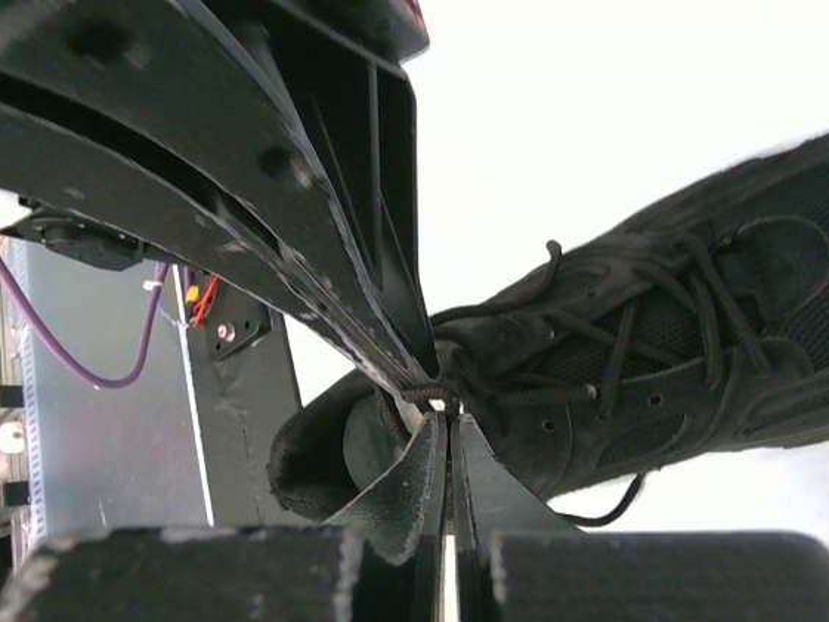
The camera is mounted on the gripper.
[request] tool tip to the shoe seen at (741, 316), distance please
Use cm.
[reply] 8.6
